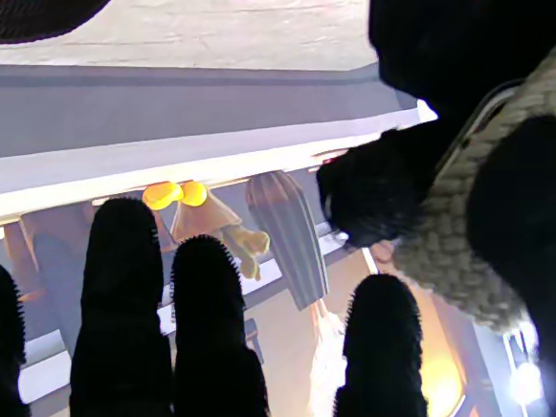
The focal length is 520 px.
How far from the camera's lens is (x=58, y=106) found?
482mm

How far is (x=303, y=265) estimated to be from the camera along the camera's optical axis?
732 mm

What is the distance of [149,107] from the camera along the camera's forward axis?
1.900ft

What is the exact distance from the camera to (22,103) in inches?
17.84

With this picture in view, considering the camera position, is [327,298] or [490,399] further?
[490,399]

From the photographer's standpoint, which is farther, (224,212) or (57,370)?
(224,212)

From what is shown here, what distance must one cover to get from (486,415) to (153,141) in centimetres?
88.9

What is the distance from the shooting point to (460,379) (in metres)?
1.021

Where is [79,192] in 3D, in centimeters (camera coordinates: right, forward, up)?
(-18.7, 47.3, 1.5)

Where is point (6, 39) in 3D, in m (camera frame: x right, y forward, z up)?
(-0.159, 0.292, 0.099)

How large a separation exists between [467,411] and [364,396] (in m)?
1.011

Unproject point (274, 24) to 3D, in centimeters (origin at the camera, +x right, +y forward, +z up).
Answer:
(-0.7, 56.4, 19.3)

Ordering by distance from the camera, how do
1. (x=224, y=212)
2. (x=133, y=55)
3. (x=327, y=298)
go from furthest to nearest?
(x=327, y=298)
(x=224, y=212)
(x=133, y=55)

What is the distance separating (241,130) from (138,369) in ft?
2.044

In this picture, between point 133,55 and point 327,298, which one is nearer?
point 133,55

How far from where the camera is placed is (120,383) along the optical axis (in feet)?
0.314

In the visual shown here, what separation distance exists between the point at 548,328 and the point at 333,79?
3.055ft

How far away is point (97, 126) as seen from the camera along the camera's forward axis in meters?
0.513

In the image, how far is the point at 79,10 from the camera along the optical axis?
0.303 meters

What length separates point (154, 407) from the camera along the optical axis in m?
0.094

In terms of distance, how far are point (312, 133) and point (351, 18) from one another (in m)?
0.244

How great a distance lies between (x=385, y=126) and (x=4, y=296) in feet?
3.331

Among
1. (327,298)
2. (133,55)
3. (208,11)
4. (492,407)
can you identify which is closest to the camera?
(208,11)
